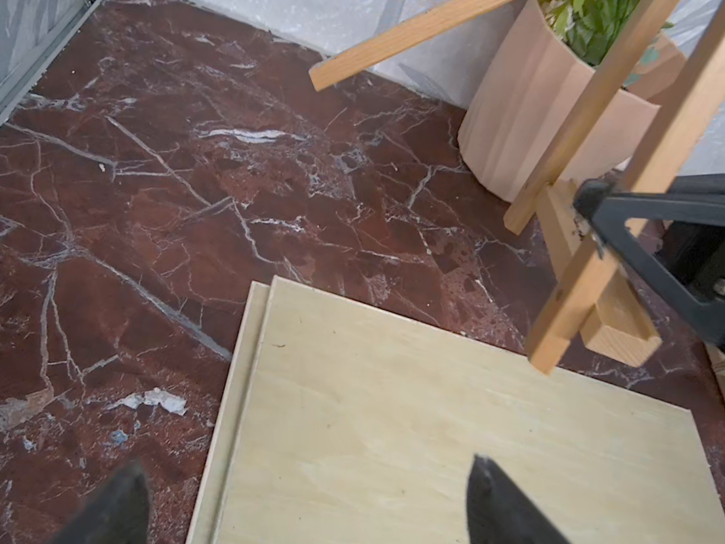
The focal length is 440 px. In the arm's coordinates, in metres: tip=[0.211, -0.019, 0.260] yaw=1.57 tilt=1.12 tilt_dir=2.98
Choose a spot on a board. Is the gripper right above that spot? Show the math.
Board: pixel (381, 398)
Going straight down, the gripper lands at: (188, 543)
Gap right in the image ≈ 0.146 m
Gap up in the image ≈ 0.098 m
Image right, in the arm's axes = (cos(yaw), sin(yaw)) = (cos(1.57), sin(1.57)) = (0.001, 1.000)
Image up, in the arm's axes = (-sin(yaw), cos(yaw)) = (-1.000, 0.001)
Move = gap right × image right + gap up × image up = 0.146 × (0.001, 1.000) + 0.098 × (-1.000, 0.001) = (-0.098, 0.146) m
Goal = tip + move = (0.211, -0.019) + (-0.098, 0.146) = (0.113, 0.127) m
Distance to move = √((-0.098)² + 0.146²) = 0.176 m
Lined up (within 0.02 m)? 0.176 ≥ 0.02, so no
